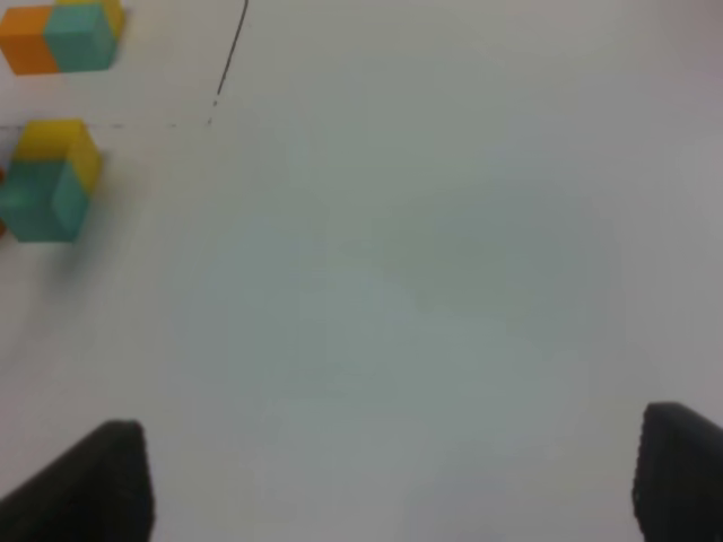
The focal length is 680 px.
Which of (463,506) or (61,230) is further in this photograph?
(61,230)

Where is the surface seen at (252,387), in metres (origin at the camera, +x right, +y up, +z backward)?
(-0.057, -0.060, -0.361)

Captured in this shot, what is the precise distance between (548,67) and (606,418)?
286 mm

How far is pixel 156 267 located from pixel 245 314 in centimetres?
6.9

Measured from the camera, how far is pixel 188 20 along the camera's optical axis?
0.58 m

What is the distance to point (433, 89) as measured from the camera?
1.658 ft

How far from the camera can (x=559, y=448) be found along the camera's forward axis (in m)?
0.33

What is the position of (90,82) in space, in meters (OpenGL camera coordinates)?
(-0.208, 0.149, -0.533)

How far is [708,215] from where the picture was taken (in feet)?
1.37

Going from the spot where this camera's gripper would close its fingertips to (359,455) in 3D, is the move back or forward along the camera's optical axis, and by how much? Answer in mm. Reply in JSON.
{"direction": "forward", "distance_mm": 215}

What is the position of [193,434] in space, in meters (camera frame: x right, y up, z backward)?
(-0.084, -0.081, -0.347)

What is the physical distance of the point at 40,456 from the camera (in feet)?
1.13

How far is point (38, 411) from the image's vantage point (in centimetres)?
36.0

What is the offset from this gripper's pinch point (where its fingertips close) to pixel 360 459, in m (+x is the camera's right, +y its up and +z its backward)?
(-0.004, -0.059, -0.214)

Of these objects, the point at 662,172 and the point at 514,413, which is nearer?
the point at 514,413

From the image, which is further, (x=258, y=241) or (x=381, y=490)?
(x=258, y=241)

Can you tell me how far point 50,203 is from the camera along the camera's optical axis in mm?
411

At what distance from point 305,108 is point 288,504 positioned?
0.954 feet

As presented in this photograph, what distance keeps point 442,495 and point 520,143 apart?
0.25 m

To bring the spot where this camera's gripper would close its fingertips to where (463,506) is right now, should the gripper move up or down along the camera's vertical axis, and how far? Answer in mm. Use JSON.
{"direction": "down", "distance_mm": 76}

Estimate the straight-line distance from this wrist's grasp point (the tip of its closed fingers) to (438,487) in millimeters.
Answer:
218

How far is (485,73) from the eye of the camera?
1.684 ft

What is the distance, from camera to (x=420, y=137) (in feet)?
1.56

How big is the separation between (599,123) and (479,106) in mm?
83

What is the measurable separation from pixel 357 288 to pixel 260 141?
0.15 m
